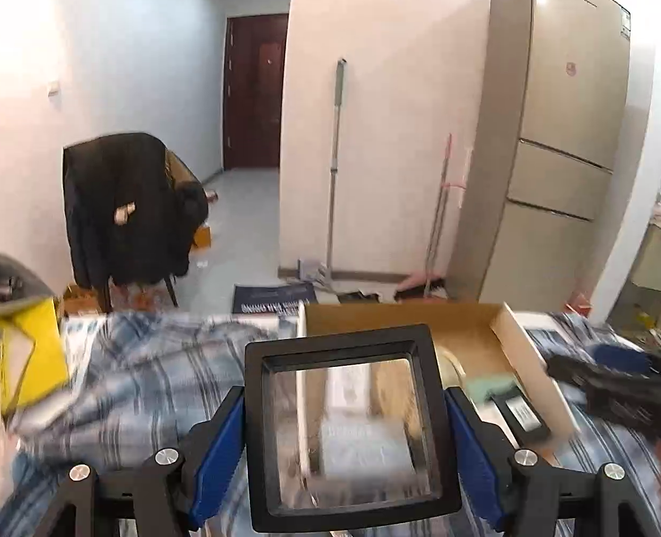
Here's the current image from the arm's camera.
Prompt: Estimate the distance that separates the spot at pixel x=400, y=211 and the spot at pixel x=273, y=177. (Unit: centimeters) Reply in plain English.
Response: About 254 cm apart.

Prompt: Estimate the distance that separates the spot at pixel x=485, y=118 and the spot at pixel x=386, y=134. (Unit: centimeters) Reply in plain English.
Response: About 48 cm apart.

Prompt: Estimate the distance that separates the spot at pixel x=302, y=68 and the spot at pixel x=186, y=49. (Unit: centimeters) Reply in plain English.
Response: About 212 cm apart.

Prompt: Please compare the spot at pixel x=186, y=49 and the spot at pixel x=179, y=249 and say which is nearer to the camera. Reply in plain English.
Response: The spot at pixel x=179, y=249, by the look of it.

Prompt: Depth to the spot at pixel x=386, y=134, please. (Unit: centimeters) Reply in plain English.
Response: Roughly 146 cm.

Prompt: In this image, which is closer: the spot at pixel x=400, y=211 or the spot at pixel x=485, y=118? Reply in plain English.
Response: Going with the spot at pixel x=485, y=118.

